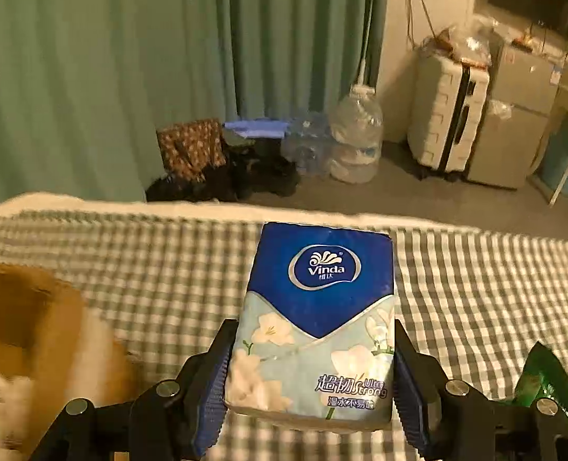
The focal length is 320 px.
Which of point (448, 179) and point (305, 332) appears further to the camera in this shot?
point (448, 179)

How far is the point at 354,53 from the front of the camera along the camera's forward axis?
1530mm

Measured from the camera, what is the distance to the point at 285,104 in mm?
1800

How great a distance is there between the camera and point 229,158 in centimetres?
147.7

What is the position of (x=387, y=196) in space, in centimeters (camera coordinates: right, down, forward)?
(46.3, -15.5, 138.9)

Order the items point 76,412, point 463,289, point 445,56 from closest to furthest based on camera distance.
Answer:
point 76,412 → point 463,289 → point 445,56

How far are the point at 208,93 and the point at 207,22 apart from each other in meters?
0.394

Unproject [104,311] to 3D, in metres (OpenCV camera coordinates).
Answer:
(-0.197, 0.085, 0.304)

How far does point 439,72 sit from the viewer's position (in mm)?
1163

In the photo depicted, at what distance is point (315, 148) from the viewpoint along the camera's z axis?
4.573 ft

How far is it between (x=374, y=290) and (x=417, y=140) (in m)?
1.585

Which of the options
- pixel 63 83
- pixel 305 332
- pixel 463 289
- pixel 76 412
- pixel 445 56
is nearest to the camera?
pixel 76 412

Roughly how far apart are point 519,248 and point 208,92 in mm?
1633

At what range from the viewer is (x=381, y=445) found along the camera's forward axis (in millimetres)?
212

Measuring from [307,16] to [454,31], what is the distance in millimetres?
762

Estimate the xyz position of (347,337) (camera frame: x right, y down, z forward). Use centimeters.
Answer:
(2.0, 3.4, 9.8)

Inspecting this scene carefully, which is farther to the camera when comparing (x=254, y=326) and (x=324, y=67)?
(x=324, y=67)

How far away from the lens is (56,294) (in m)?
0.167

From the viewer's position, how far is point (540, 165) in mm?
1520

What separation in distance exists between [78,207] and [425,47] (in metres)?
1.613

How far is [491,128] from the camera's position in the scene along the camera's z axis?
1.233m

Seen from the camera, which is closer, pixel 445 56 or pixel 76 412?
pixel 76 412

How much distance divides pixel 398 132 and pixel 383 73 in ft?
1.194
